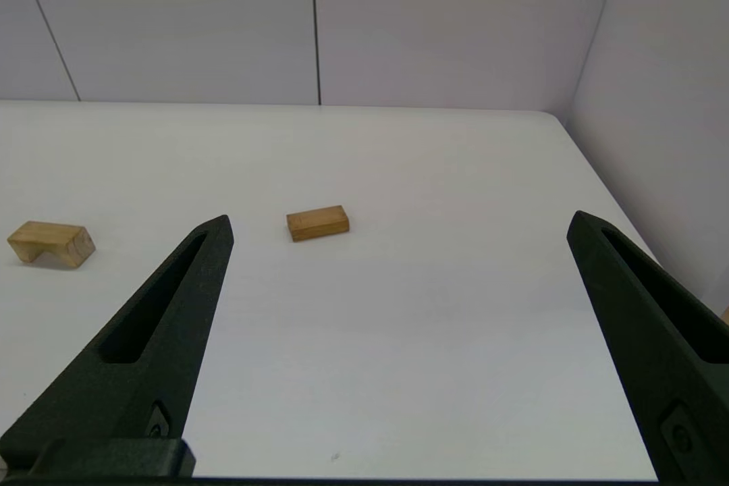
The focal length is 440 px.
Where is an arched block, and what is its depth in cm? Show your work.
Pixel: (50, 243)
Edges: (7, 240), (94, 248)
Apparent size = sqrt((94 - 7)^2 + (248 - 240)^2) = 87 px
True size: about 8.3 cm
Distance from the camera = focal length * true size / apparent size = 440 * 8.3 / 87 = 42.0 cm
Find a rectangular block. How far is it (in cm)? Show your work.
Pixel: (318, 223)
Edges: (288, 229), (347, 217)
Apparent size = sqrt((347 - 288)^2 + (229 - 217)^2) = 60 px
True size: about 6.2 cm
Distance from the camera = focal length * true size / apparent size = 440 * 6.2 / 60 = 45.5 cm
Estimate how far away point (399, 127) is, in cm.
63.7
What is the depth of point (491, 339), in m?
0.36
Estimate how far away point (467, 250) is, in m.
0.44
